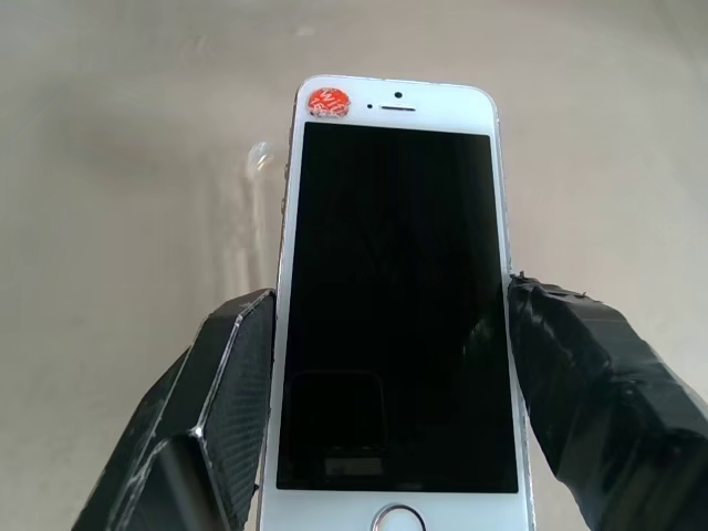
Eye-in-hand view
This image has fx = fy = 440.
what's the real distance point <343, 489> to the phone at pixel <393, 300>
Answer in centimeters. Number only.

4.0

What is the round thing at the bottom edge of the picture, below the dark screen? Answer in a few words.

The phone's home button

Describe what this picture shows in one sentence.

A white smartphone with a dark screen and a small red sticker in its top left corner is held between two black gripper fingers above a plain beige-grey surface.

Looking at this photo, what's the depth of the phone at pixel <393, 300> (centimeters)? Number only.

9.9

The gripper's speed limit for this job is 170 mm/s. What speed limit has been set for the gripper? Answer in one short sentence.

The gripper's speed limit is 170 mm/s.

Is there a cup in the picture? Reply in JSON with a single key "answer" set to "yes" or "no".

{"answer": "no"}

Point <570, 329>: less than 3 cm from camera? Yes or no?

no

